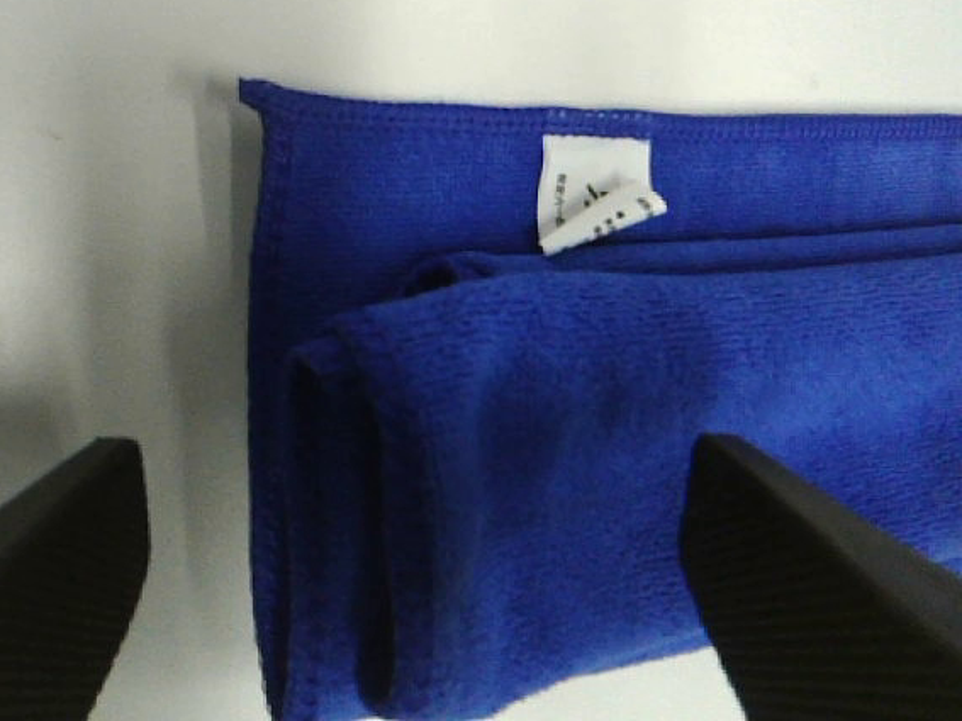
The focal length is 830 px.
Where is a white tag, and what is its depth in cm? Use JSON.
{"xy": [587, 192], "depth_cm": 17.3}
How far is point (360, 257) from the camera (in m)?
0.156
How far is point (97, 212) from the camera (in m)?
0.139
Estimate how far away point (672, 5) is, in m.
0.178
